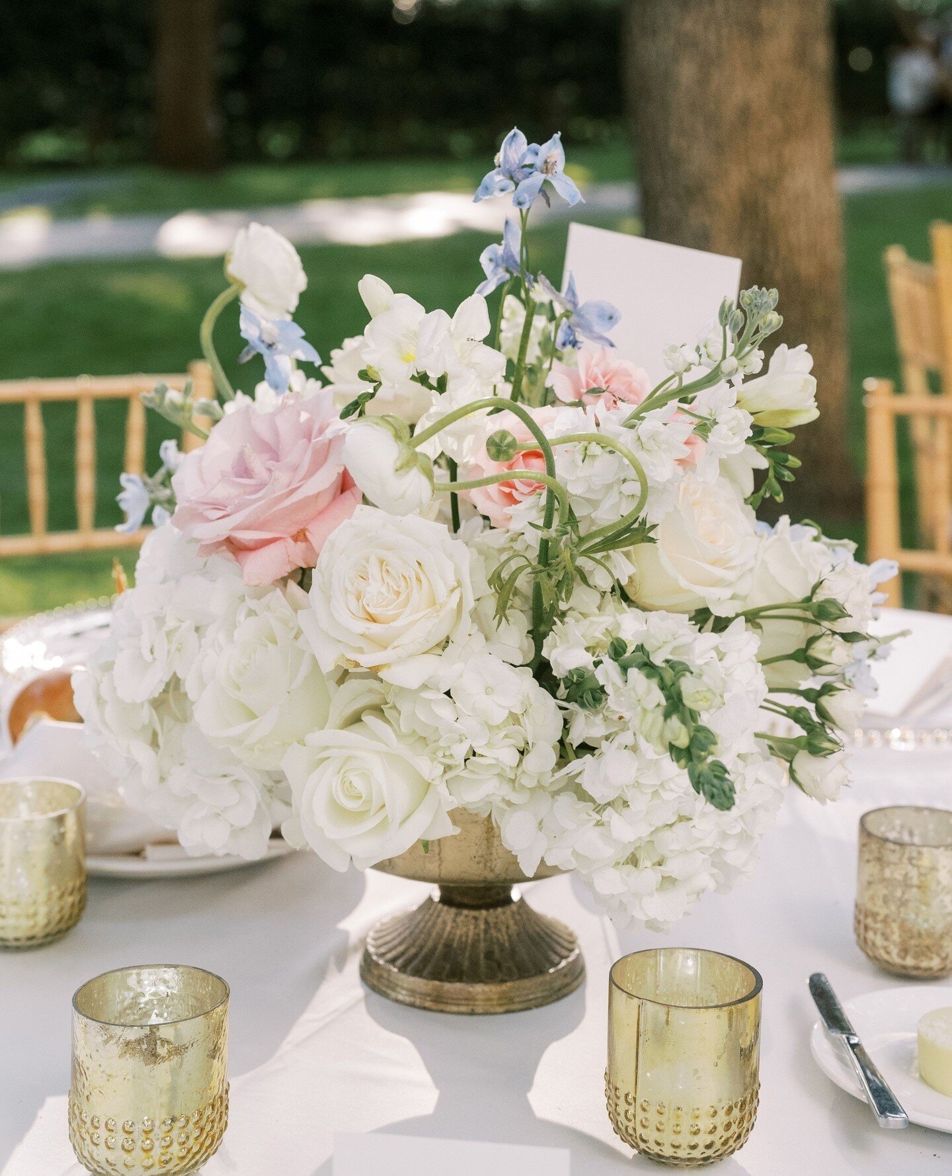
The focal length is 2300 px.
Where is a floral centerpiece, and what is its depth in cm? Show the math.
Position in the image: (486, 583)
Edge pixels: (140, 571), (874, 601)
Span in pixels = sqrt((874 - 140)**2 + (601 - 571)**2) = 735 px
Actual span ~ 36.0 cm
Distance = focal length * actual span / span in pixels = 2300 * 36.0 / 735 = 112.7 cm
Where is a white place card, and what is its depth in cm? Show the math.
Position in the image: (650, 290)
Edge pixels: (566, 252), (716, 315)
Span in pixels = sqrt((716 - 566)**2 + (315 - 252)**2) = 163 px
Actual span ~ 9.4 cm
Distance = focal length * actual span / span in pixels = 2300 * 9.4 / 163 = 132.6 cm
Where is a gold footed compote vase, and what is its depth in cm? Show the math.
Position in the image: (471, 932)
Edge pixels: (375, 867), (577, 987)
Span in pixels = sqrt((577 - 375)**2 + (987 - 867)**2) = 235 px
Actual span ~ 12.8 cm
Distance = focal length * actual span / span in pixels = 2300 * 12.8 / 235 = 125.3 cm
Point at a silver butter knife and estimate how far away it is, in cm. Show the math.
Position in the image: (857, 1055)
Edge pixels: (812, 975), (897, 1126)
Span in pixels = sqrt((897 - 812)**2 + (1126 - 975)**2) = 173 px
Actual span ~ 8.7 cm
Distance = focal length * actual span / span in pixels = 2300 * 8.7 / 173 = 115.7 cm
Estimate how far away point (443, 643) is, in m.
1.108
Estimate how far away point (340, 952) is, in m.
1.310
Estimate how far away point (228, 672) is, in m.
1.124
